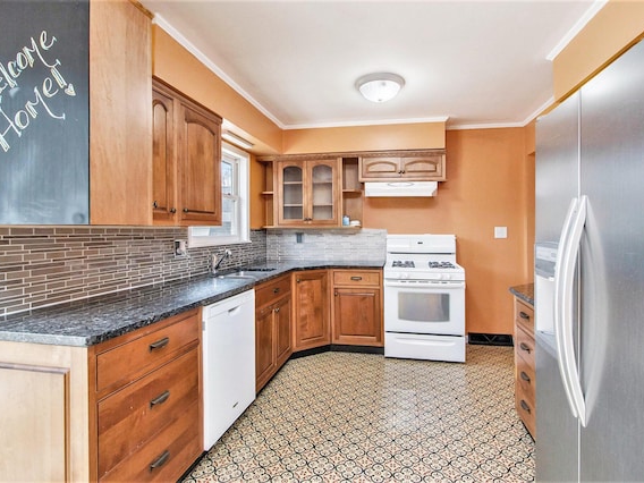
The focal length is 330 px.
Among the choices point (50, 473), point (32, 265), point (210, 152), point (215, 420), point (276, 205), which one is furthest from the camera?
point (276, 205)

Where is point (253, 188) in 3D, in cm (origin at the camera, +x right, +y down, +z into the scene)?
(-76, -59, 369)

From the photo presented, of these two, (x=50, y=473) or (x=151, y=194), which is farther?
(x=151, y=194)

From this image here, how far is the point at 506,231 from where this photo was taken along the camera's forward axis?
11.8 feet

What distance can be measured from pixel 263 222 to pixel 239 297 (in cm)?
192

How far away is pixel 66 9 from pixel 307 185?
2462 mm

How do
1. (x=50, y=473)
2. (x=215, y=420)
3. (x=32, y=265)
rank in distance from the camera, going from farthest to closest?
(x=215, y=420)
(x=32, y=265)
(x=50, y=473)

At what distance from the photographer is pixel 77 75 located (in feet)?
4.65

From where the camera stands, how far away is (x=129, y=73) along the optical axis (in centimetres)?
163

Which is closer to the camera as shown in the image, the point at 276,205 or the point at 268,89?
the point at 268,89

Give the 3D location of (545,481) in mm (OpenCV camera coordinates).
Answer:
(889, 950, 1270)

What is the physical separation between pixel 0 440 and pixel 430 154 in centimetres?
358

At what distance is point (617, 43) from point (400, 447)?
2.33 m

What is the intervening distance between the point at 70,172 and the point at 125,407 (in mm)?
986

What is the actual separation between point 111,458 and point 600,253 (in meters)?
1.77

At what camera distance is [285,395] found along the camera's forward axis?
2553 millimetres

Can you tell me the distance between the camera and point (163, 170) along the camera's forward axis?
190 cm

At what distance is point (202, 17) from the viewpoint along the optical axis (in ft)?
5.96

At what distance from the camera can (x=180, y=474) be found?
5.38ft

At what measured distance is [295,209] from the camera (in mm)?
3789

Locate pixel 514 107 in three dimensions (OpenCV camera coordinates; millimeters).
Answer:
(1845, -1287, 3079)

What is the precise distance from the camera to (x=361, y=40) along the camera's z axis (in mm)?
1985

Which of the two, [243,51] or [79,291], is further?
[243,51]
